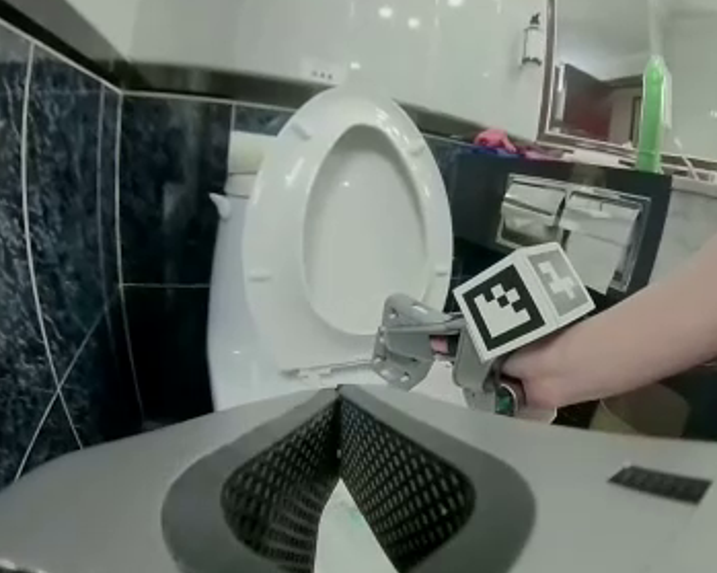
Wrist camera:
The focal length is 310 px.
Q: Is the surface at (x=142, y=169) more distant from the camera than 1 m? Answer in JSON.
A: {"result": false}
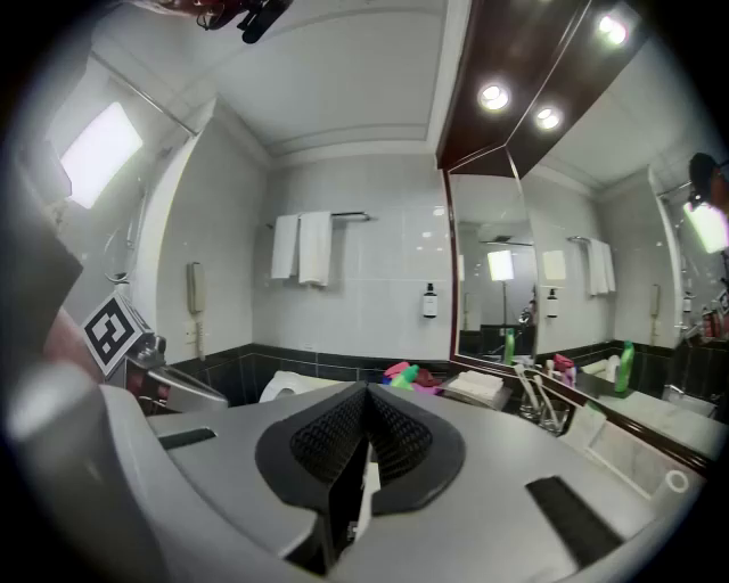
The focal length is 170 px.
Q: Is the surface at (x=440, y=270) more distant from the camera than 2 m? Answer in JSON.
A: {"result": false}
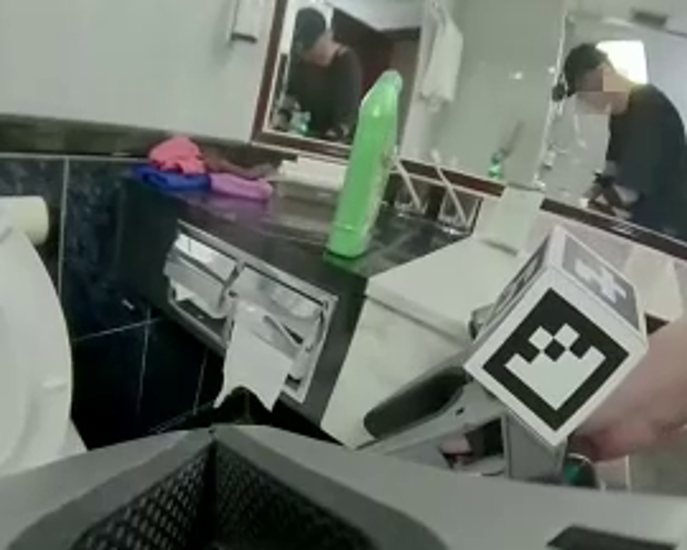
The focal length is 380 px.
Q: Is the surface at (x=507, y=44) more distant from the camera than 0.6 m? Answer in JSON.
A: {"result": true}
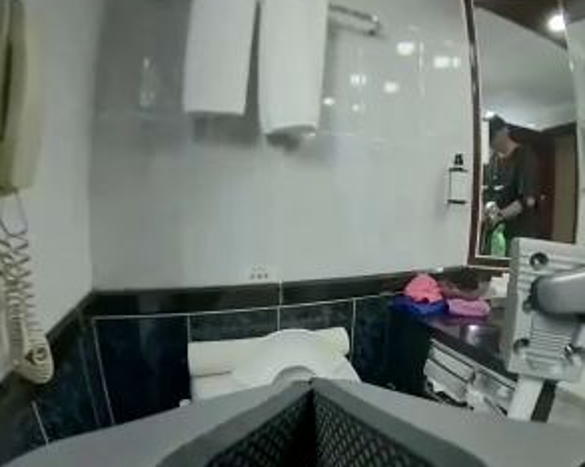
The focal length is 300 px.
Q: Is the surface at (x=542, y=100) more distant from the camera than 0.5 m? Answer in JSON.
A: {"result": true}
